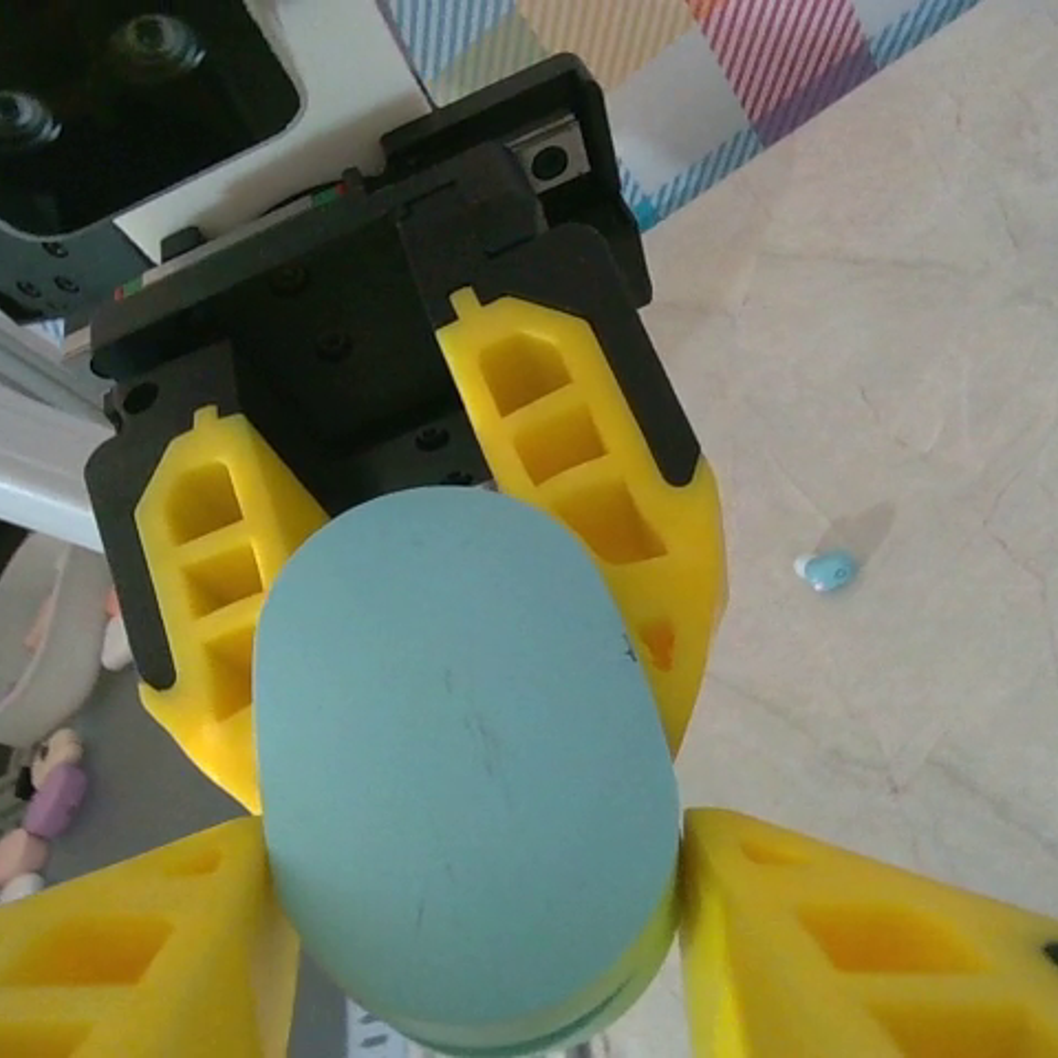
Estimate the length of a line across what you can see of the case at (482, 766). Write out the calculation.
Actual size ≈ 3.9 cm
Edge pixels: (266, 813), (660, 728)
Apparent size = √((660 − 266)² + (813 − 728)²) = 403 px
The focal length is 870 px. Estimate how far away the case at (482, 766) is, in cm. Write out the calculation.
Depth = focal length × actual size ÷ apparent size = 870 × 3.9 ÷ 403 = 8.4 cm
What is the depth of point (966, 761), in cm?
33.0
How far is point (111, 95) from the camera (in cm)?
9.2
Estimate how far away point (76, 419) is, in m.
0.41
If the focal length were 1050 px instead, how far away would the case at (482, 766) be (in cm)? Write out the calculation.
Depth = focal length × actual size ÷ apparent size = 1050 × 3.9 ÷ 403 = 10.2 cm
